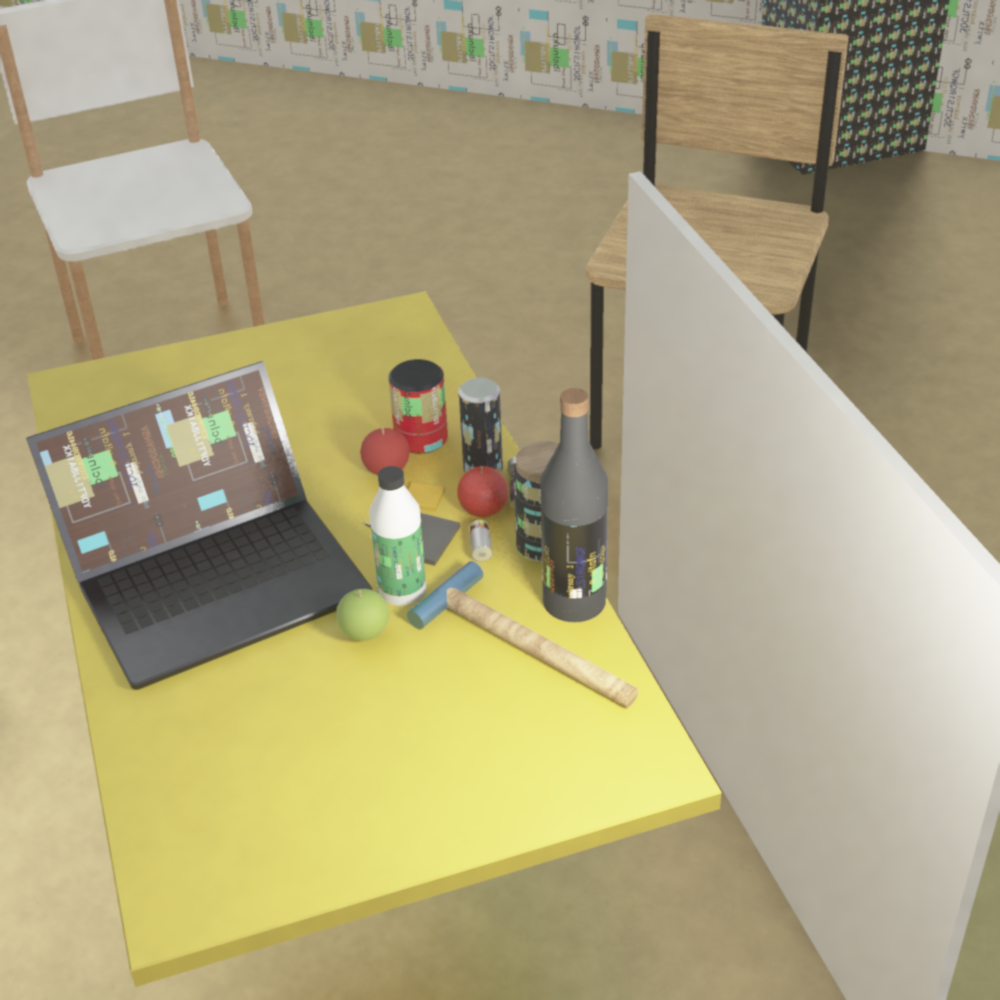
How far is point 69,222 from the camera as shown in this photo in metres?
3.319

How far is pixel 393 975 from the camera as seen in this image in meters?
2.346

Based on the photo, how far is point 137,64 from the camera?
3.450 m

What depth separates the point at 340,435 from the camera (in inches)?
81.12

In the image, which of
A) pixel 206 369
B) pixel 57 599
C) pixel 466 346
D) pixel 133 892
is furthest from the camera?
pixel 466 346

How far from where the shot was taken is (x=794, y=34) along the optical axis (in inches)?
119.36

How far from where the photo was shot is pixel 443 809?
5.096 ft

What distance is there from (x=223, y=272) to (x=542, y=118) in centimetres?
125.0

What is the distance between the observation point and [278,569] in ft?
6.007

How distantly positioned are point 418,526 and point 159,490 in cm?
35.1

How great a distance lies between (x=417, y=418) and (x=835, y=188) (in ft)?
8.716

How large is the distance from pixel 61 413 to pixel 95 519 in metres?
0.354

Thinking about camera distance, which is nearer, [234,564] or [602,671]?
[602,671]

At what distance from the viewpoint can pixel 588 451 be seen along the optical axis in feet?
5.363

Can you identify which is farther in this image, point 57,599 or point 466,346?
point 466,346

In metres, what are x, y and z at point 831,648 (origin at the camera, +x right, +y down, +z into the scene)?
(0.454, 0.203, 2.043)

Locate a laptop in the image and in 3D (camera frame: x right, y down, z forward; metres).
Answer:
(190, 524), at (-0.389, 0.031, 1.876)

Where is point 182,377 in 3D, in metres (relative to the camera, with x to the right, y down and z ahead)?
(-0.464, -0.179, 2.182)
